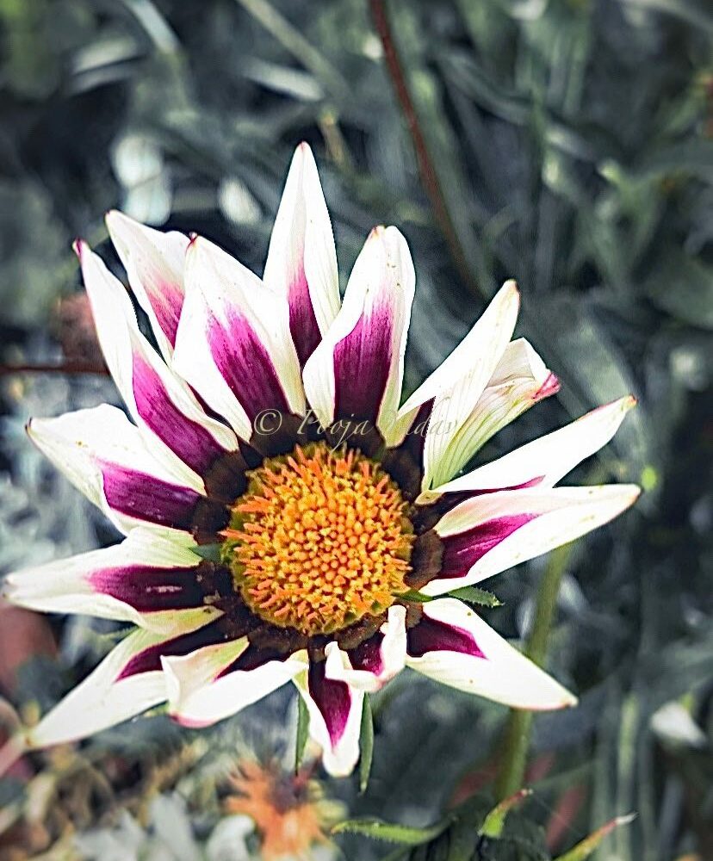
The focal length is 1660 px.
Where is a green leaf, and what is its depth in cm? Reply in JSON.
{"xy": [390, 831], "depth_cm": 21.7}
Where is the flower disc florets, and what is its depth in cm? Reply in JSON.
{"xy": [319, 539], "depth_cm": 19.2}
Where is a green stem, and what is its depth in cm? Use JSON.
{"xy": [538, 656], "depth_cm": 21.7}
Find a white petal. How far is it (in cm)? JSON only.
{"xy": [151, 381], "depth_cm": 19.3}
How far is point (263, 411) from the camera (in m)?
0.197
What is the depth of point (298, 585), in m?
0.191
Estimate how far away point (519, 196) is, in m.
0.284
